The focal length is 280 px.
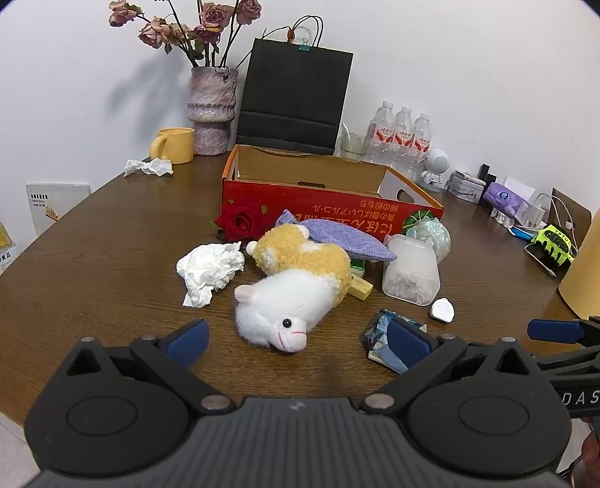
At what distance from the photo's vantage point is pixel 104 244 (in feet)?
0.967

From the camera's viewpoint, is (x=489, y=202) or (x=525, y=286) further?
(x=489, y=202)

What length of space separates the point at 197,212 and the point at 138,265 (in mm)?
152

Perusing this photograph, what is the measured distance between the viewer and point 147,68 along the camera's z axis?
0.633 meters

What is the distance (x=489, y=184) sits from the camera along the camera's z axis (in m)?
0.783

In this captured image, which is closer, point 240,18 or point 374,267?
point 374,267

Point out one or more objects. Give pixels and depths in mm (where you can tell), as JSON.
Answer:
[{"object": "white-and-tan plush alpaca", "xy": [291, 289], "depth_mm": 216}, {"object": "yellow block", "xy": [361, 287], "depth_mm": 291}, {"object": "lilac fabric pouch", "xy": [338, 237]}, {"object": "red rose", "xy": [242, 223], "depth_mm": 316}, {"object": "crumpled white tissue", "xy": [210, 268], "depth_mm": 250}]

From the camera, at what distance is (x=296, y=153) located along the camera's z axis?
54.3 centimetres

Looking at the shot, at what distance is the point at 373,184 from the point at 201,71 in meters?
0.504

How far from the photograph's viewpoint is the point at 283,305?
20.7 cm

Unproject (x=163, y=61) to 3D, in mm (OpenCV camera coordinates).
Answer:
(-407, -573, 629)

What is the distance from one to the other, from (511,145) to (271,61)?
2.945ft

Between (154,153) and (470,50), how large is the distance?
992 mm

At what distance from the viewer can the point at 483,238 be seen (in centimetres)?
53.8

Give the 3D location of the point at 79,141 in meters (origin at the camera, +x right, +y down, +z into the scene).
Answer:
(-0.785, -0.391, 0.715)

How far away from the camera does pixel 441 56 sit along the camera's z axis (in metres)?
0.636

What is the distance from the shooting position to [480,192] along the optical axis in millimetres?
799

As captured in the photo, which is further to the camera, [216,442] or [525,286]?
[525,286]
